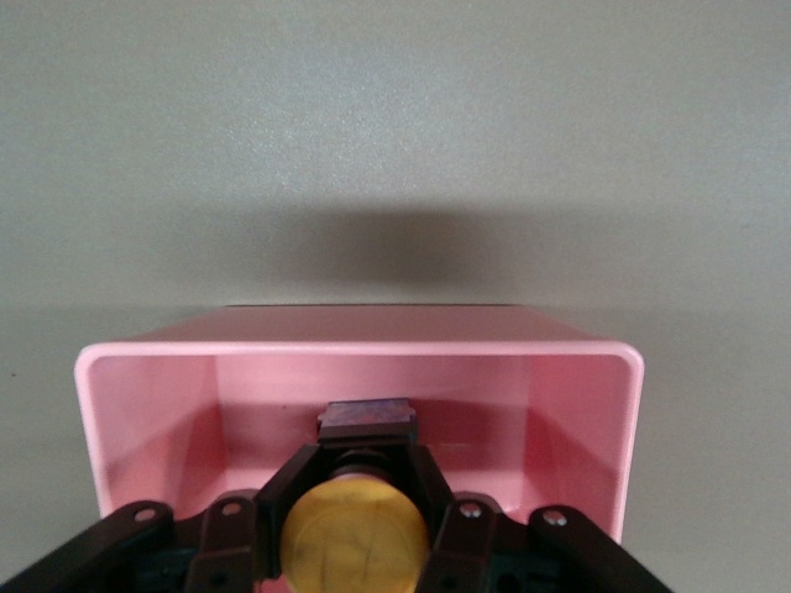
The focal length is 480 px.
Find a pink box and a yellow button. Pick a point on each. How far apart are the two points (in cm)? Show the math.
Pink box: at (199, 404), depth ~ 17.7 cm
Yellow button: at (355, 536), depth ~ 12.0 cm
Difference across the image ~ 6.6 cm
Depth difference = 17.7 - 12.0 = 5.7 cm
Straight-line distance = sqrt(difference across the image**2 + depth difference**2) = sqrt(6.6**2 + 5.7**2) = 8.7 cm
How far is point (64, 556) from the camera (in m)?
0.09
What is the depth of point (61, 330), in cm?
18.9
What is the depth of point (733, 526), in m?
0.21
